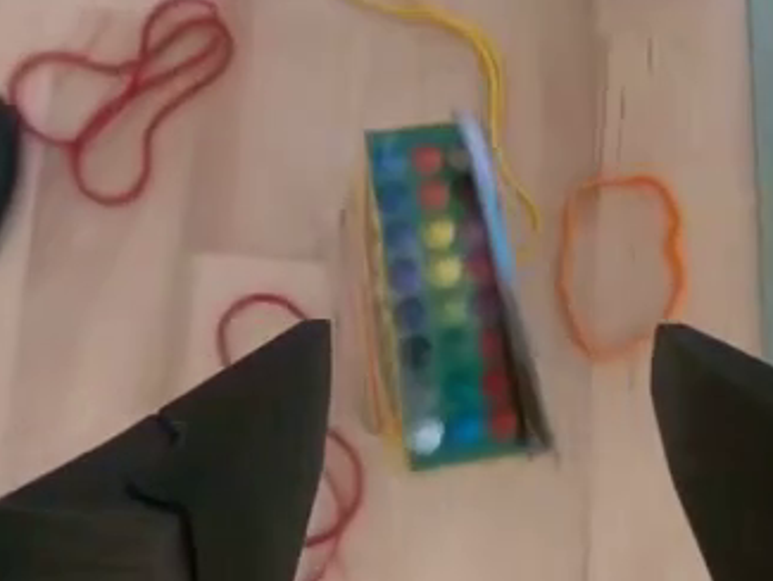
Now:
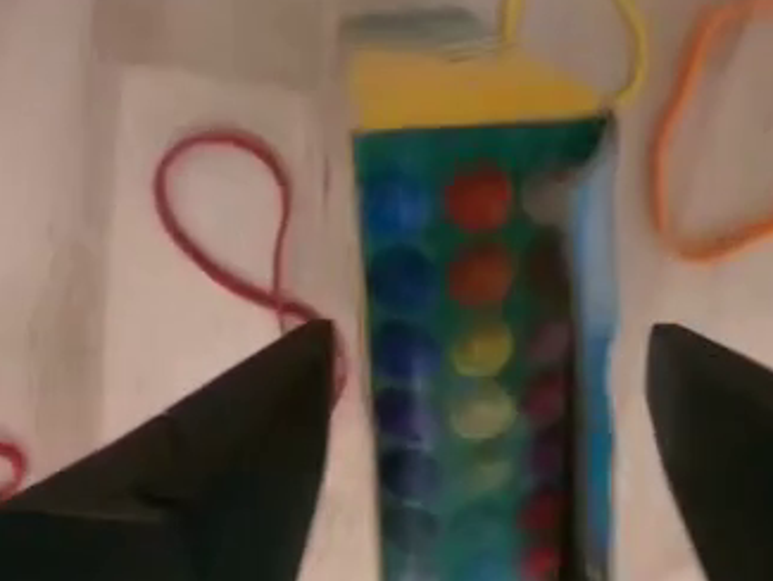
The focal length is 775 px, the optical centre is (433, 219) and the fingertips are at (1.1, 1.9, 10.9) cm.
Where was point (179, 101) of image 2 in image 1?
[237, 276]
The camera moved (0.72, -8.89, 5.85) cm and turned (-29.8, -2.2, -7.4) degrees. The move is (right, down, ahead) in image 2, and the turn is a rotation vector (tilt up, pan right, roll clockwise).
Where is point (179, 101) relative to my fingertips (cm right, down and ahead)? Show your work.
Same point in image 1: (237, 276)
Lens distortion: small
With the camera's turn undone = (237, 276) rotated by (29.8, 2.2, 7.4) degrees = (271, -178)
Disparity in y = -178 - 101 = -279 px
Pixels from centre = -178 - 219 = -397 px
Depth = (focal length × move down - pixels from centre × move ahead) / disparity = (775 × (-8.89) - (-397) × 5.85) / (-279) = (-6889.75 - (-2322.45)) / (-279) = -4567.3 / (-279) = 16.4 cm
Right of the camera = (x - centre x) × depth / focal length = (179 - 433) × 16.4 / 775 = -5.4 cm
Down from the camera = (y - centre y) × depth / focal length = (101 - 219) × 16.4 / 775 = -2.5 cm
Offset = (right, down, depth) - fingertips = (-5.4, -2.5, 16.4) - (1.1, 1.9, 10.9) = (-6.5, -4.4, 5.5) cm
Is that point where the fingertips would close? no
